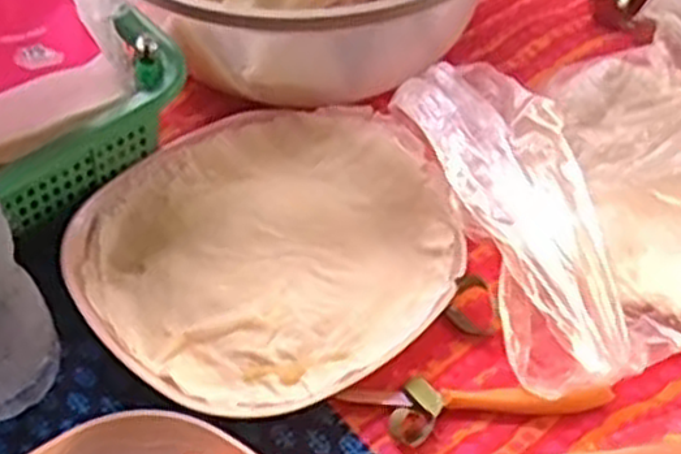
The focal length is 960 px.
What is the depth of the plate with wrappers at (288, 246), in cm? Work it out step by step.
Opposite edges: (61, 261), (467, 261)
True size ≈ 24.6 cm
Apparent size = 467 − 61 = 406 px
Depth = focal length × true size / apparent size = 960 × 24.6 / 406 = 58.2 cm
